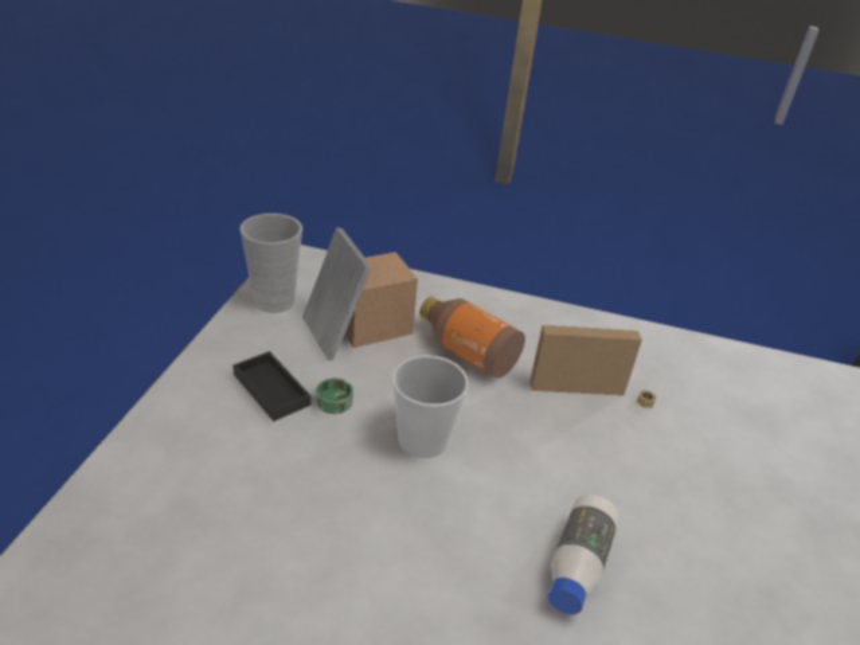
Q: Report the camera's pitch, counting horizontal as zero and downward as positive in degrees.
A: 36
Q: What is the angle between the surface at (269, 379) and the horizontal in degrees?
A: 0
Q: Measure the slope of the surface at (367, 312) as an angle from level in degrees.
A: 90
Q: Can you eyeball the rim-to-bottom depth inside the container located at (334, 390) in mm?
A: 14
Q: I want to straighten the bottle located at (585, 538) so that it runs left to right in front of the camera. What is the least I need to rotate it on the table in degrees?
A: 65
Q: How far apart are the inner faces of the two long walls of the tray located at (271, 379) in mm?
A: 39
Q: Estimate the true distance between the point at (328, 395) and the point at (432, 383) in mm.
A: 124
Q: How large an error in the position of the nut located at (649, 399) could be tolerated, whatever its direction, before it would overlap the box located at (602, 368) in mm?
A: 15
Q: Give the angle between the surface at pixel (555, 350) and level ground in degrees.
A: 90
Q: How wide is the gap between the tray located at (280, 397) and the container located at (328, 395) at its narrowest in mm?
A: 5
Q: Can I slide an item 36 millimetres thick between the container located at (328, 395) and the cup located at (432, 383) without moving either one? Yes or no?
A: yes
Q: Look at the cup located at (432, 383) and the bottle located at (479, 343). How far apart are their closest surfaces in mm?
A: 88
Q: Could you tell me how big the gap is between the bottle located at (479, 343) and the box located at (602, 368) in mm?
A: 27
